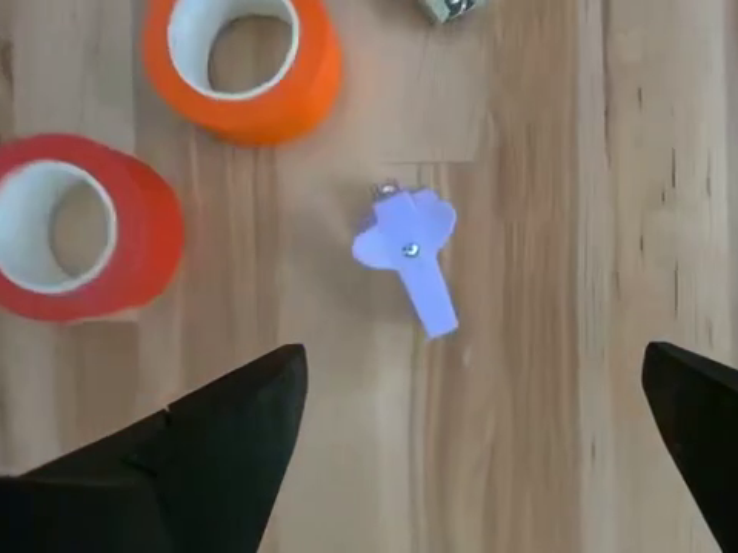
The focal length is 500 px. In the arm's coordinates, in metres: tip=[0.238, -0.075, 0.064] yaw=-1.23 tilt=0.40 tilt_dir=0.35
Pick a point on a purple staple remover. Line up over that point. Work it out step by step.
Purple staple remover: pixel (414, 268)
Going straight down, the gripper lands at: (465, 336)
Error right in the image ≈ -0.017 m
Error up in the image ≈ 0.023 m
Image right, in the arm's axes = (cos(yaw), sin(yaw)) = (cos(-1.23), sin(-1.23)) = (0.334, -0.942)
Image up, in the arm's axes = (-sin(yaw), cos(yaw)) = (0.942, 0.334)
Move = error right * image right + error up * image up = -0.017 * (0.334, -0.942) + 0.023 * (0.942, 0.334) = (0.016, 0.024) m
New position = tip + move = (0.238, -0.075) + (0.016, 0.024) = (0.254, -0.051) m
Distance to move = sqrt(0.016^2 + 0.024^2) = 0.029 m
Lined up before the move (within 0.02 m)? 0.029 >= 0.02, so no
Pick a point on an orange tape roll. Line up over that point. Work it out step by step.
Orange tape roll: pixel (245, 63)
Going straight down, the gripper lands at: (465, 336)
Error right in the image ≈ -0.084 m
Error up in the image ≈ 0.102 m
Image right, in the arm's axes = (cos(yaw), sin(yaw)) = (cos(-1.23), sin(-1.23)) = (0.334, -0.942)
Image up, in the arm's axes = (-sin(yaw), cos(yaw)) = (0.942, 0.334)
Move = error right * image right + error up * image up = -0.084 * (0.334, -0.942) + 0.102 * (0.942, 0.334) = (0.068, 0.113) m
New position = tip + move = (0.238, -0.075) + (0.068, 0.113) = (0.306, 0.038) m
Distance to move = sqrt(0.068^2 + 0.113^2) = 0.132 m
Lined up before the move (within 0.02 m)? 0.132 >= 0.02, so no
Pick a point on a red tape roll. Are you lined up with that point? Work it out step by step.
Red tape roll: pixel (66, 223)
Going straight down, the gripper lands at: (465, 336)
Error right in the image ≈ -0.151 m
Error up in the image ≈ 0.041 m
Image right, in the arm's axes = (cos(yaw), sin(yaw)) = (cos(-1.23), sin(-1.23)) = (0.334, -0.942)
Image up, in the arm's axes = (-sin(yaw), cos(yaw)) = (0.942, 0.334)
Move = error right * image right + error up * image up = -0.151 * (0.334, -0.942) + 0.041 * (0.942, 0.334) = (-0.012, 0.156) m
New position = tip + move = (0.238, -0.075) + (-0.012, 0.156) = (0.226, 0.081) m
Distance to move = sqrt((-0.012)^2 + 0.156^2) = 0.156 m
Lined up (within 0.02 m)? 0.156 >= 0.02, so no
